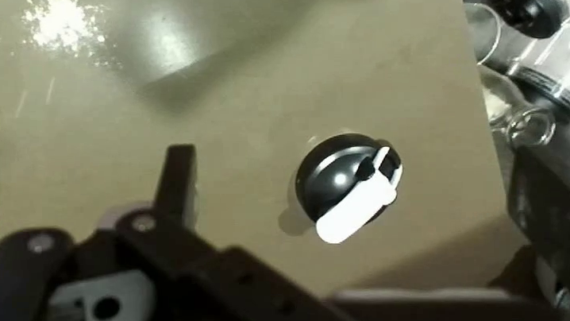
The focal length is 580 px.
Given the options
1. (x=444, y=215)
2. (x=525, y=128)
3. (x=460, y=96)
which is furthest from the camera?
(x=525, y=128)

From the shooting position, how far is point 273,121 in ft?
1.714

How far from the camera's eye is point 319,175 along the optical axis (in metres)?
0.536

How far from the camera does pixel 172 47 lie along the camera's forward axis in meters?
0.467

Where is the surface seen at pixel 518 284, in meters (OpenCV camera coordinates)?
(0.266, 0.140, 0.700)

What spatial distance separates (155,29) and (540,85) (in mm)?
493

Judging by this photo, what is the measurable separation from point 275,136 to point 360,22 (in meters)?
0.126

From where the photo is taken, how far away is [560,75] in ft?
2.373

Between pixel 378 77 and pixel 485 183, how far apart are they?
0.179 meters

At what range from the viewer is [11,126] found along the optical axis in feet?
1.518

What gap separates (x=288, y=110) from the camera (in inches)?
20.50

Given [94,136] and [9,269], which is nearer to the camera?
[9,269]

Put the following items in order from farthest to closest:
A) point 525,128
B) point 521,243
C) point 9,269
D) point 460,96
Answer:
1. point 525,128
2. point 521,243
3. point 460,96
4. point 9,269

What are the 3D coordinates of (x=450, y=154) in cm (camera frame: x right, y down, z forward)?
(16.3, -0.7, 58.9)

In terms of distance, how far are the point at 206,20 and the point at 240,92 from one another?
0.071 metres

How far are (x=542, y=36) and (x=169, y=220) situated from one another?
67.7cm

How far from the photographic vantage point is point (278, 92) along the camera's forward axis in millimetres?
510

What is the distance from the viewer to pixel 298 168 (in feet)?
1.813

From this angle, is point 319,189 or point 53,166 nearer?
point 53,166

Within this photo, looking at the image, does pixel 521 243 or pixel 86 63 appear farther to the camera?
pixel 521 243

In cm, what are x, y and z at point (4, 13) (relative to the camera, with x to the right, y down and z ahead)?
(-21.3, -11.1, 42.2)

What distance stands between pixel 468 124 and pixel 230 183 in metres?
0.238

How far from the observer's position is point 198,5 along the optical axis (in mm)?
456
